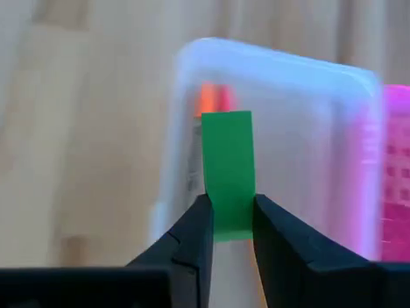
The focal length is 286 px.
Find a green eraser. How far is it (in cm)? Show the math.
Location: (227, 171)
Edge pixels: (226, 113), (233, 239)
Size in the image = √((233 − 226)² + (239 − 113)²) = 126 px
Actual size ≈ 4.4 cm
Distance = focal length × actual size ÷ size in the image = 286 × 4.4 ÷ 126 = 10.0 cm
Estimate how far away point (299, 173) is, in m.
0.209
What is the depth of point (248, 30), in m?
0.209
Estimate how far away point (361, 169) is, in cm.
22.2
